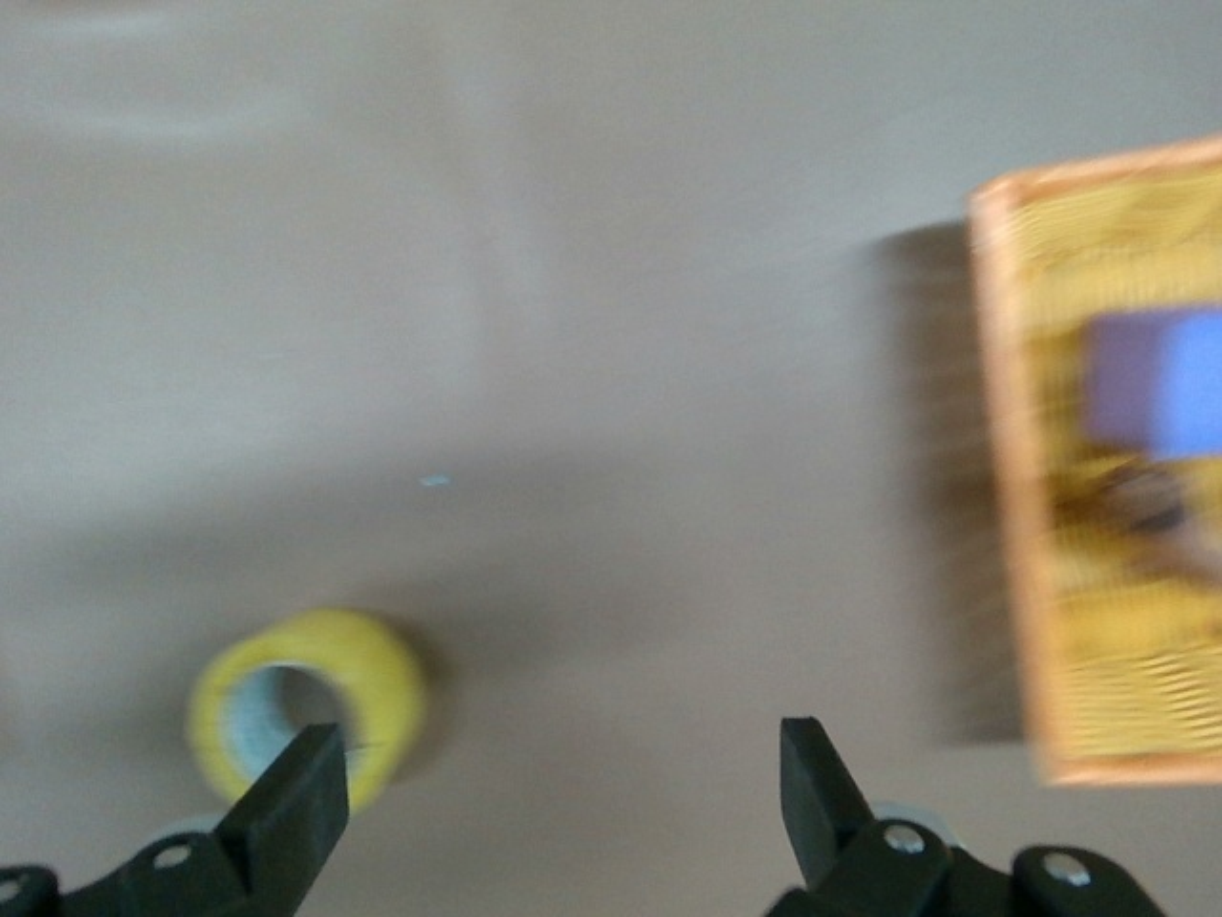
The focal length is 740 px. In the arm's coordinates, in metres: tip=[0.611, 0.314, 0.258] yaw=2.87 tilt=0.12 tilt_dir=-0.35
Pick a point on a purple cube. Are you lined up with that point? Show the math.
Purple cube: at (1156, 362)
Going straight down, the gripper lands at: (645, 520)
Gap right in the picture ≈ 0.230 m
Gap up in the picture ≈ 0.082 m
Picture right, in the arm's axes = (cos(yaw), sin(yaw)) = (cos(2.87), sin(2.87)) = (-0.963, 0.268)
Picture up, in the arm's axes = (-sin(yaw), cos(yaw)) = (-0.268, -0.963)
Move = gap right * picture right + gap up * picture up = 0.230 * (-0.963, 0.268) + 0.082 * (-0.268, -0.963) = (-0.243, -0.017) m
Target = tip + move = (0.611, 0.314) + (-0.243, -0.017) = (0.368, 0.297) m
Length of the move = sqrt((-0.243)^2 + (-0.017)^2) = 0.244 m
Lined up (within 0.02 m)? 0.244 >= 0.02, so no
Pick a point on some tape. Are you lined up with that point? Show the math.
Tape: at (239, 726)
Going straight down, the gripper lands at: (645, 520)
Gap right in the picture ≈ -0.231 m
Gap up in the picture ≈ -0.116 m
Picture right, in the arm's axes = (cos(yaw), sin(yaw)) = (cos(2.87), sin(2.87)) = (-0.963, 0.268)
Picture up, in the arm's axes = (-sin(yaw), cos(yaw)) = (-0.268, -0.963)
Move = gap right * picture right + gap up * picture up = -0.231 * (-0.963, 0.268) + (-0.116) * (-0.268, -0.963) = (0.254, 0.050) m
Target = tip + move = (0.611, 0.314) + (0.254, 0.050) = (0.865, 0.364) m
Length of the move = sqrt(0.254^2 + 0.050^2) = 0.259 m
Lined up (within 0.02 m)? 0.259 >= 0.02, so no
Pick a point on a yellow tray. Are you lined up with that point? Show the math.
Yellow tray: at (1114, 234)
Going straight down, the gripper lands at: (645, 520)
Gap right in the picture ≈ 0.227 m
Gap up in the picture ≈ 0.143 m
Picture right, in the arm's axes = (cos(yaw), sin(yaw)) = (cos(2.87), sin(2.87)) = (-0.963, 0.268)
Picture up, in the arm's axes = (-sin(yaw), cos(yaw)) = (-0.268, -0.963)
Move = gap right * picture right + gap up * picture up = 0.227 * (-0.963, 0.268) + 0.143 * (-0.268, -0.963) = (-0.257, -0.077) m
Target = tip + move = (0.611, 0.314) + (-0.257, -0.077) = (0.354, 0.237) m
Length of the move = sqrt((-0.257)^2 + (-0.077)^2) = 0.268 m
Lined up (within 0.02 m)? 0.268 >= 0.02, so no
